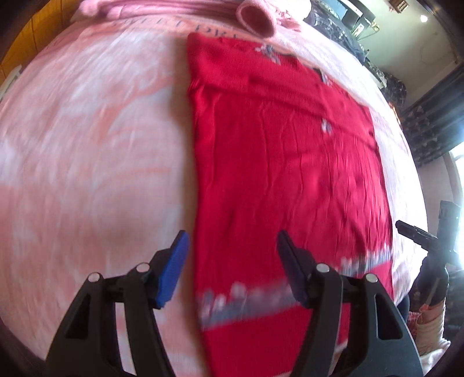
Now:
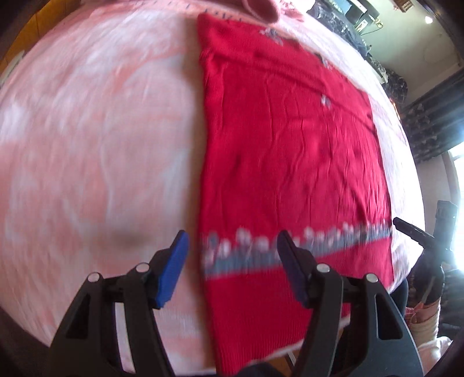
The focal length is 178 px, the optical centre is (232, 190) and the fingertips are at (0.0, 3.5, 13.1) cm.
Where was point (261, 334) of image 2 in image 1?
[257, 368]
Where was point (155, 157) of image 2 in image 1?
[145, 220]
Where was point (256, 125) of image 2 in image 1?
[251, 170]
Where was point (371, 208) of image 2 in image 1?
[371, 236]
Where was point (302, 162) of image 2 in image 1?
[299, 206]
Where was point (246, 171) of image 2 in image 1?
[240, 226]
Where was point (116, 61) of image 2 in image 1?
[101, 99]
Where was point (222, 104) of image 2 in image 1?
[214, 148]
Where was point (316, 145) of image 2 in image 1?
[316, 182]
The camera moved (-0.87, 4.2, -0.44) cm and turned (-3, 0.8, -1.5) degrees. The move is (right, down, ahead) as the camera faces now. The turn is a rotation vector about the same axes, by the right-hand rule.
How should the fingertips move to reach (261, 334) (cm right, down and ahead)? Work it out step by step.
Same point in image 1: (257, 368)
Lens distortion: too large to triangulate
Depth ~ 13.0 cm
Right of the camera ~ 2.8 cm
Down from the camera ~ 14.0 cm
From the fingertips = (right, down, depth) - fingertips = (2.8, 14.0, 13.0) - (0.0, 3.5, 13.1) = (2.8, 10.5, -0.1) cm
Between the fingers? no
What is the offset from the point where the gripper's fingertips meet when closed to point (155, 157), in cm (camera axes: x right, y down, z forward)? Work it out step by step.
Same point in image 1: (145, 220)
Lens distortion: too large to triangulate
Depth ~ 13.9 cm
Right of the camera ~ -6.6 cm
Down from the camera ~ -2.8 cm
From the fingertips = (right, down, depth) - fingertips = (-6.6, -2.8, 13.9) - (0.0, 3.5, 13.1) = (-6.6, -6.3, 0.8) cm
Between the fingers? no
